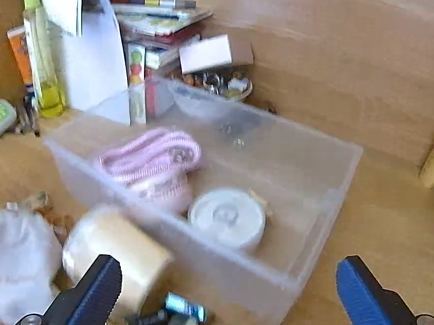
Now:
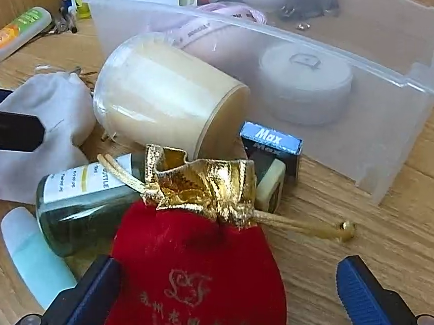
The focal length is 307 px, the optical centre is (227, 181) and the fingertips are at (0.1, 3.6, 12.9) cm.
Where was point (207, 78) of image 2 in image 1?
[147, 253]
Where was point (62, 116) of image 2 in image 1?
[39, 268]
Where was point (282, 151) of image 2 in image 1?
[193, 315]
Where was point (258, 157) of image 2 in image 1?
[177, 318]
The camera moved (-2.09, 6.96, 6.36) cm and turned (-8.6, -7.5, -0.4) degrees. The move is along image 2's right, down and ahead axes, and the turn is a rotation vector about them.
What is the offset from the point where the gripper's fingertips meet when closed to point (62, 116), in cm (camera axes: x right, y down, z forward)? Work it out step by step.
In image 1: (39, 268)
Lens distortion: too large to triangulate
Estimated depth: about 15.9 cm
Right of the camera: about -9.7 cm
Down from the camera: about -3.8 cm
Offset = (right, down, depth) - fingertips = (-9.7, -3.8, 15.9) - (0.1, 3.6, 12.9) = (-9.8, -7.4, 3.0) cm
Is that point where the fingertips would close? no
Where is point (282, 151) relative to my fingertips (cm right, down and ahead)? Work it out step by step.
In image 1: (193, 315)
Lens distortion: too large to triangulate
Estimated depth: about 12.9 cm
Right of the camera = (x - centre x) * depth / focal length = (282 - 227) * 12.9 / 307 = 2.3 cm
Down from the camera = (y - centre y) * depth / focal length = (151 - 181) * 12.9 / 307 = -1.3 cm
Offset = (right, down, depth) - fingertips = (2.3, -1.3, 12.9) - (0.1, 3.6, 12.9) = (2.2, -4.9, 0.0) cm
Is that point where the fingertips would close? no
